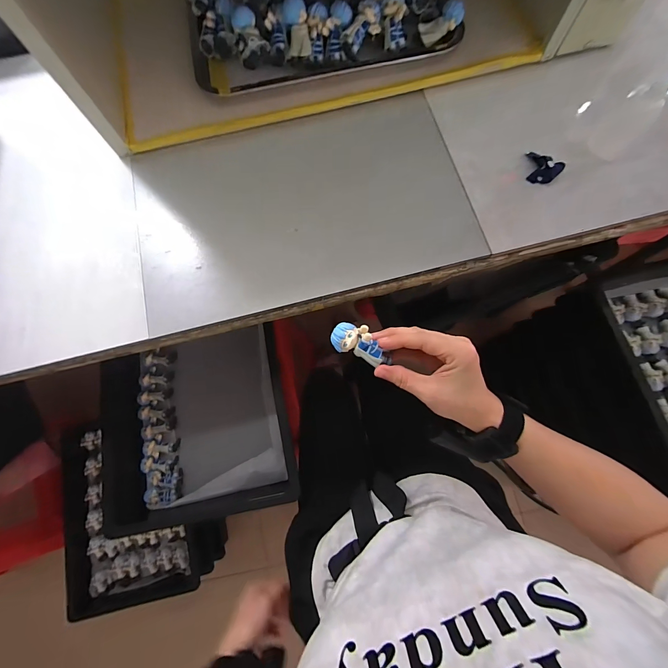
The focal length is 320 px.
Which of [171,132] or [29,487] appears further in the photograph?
[29,487]

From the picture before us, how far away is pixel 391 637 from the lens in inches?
8.37

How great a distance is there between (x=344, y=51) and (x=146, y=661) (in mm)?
2045

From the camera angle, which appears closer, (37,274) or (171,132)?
(37,274)

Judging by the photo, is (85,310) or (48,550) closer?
(85,310)

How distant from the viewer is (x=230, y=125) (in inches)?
16.65

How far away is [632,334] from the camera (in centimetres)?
59.1

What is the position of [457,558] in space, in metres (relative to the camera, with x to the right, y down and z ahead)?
(0.098, 0.179, 0.250)

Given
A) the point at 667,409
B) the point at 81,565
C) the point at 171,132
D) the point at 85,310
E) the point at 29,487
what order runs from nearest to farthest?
the point at 85,310, the point at 171,132, the point at 667,409, the point at 81,565, the point at 29,487

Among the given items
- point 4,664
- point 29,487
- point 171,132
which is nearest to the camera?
point 171,132

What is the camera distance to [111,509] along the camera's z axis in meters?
0.500

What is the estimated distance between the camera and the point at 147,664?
124.9 cm

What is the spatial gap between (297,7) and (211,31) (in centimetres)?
11.7

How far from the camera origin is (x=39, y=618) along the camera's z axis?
1.163 meters

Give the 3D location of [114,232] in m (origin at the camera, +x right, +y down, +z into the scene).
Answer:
(-0.273, -0.125, 0.393)

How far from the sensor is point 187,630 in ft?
4.404

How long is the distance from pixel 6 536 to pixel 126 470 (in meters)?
0.616

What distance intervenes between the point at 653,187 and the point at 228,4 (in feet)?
1.853

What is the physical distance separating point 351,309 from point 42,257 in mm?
826

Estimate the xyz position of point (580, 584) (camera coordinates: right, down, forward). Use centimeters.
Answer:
(16.0, 16.4, 20.6)

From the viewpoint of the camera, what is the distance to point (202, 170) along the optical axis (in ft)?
1.370

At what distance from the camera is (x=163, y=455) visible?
1.862 ft

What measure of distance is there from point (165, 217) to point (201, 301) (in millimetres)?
128
